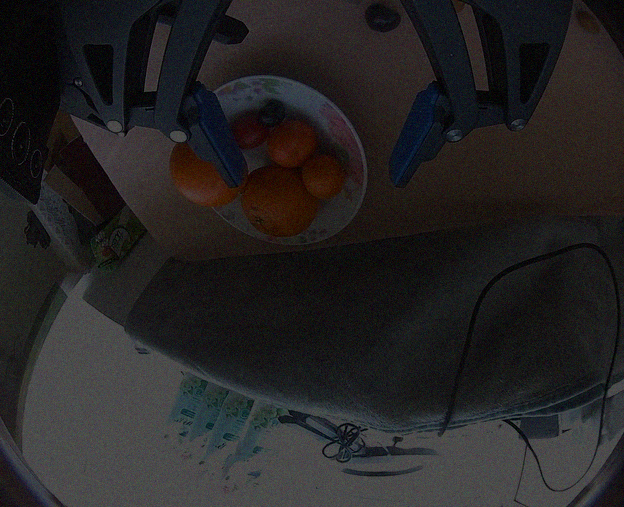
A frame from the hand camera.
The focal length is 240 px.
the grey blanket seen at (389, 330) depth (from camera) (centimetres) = 16
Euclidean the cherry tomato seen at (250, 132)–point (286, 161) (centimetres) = 4
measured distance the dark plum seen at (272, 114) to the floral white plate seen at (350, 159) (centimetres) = 7
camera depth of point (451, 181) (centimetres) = 19
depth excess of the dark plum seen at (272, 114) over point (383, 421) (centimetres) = 3
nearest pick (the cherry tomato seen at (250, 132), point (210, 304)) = cherry tomato seen at (250, 132)
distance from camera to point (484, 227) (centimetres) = 19
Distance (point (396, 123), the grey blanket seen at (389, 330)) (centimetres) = 17
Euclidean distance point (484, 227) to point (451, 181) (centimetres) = 6
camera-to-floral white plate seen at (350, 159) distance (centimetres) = 19
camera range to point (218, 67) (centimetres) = 16
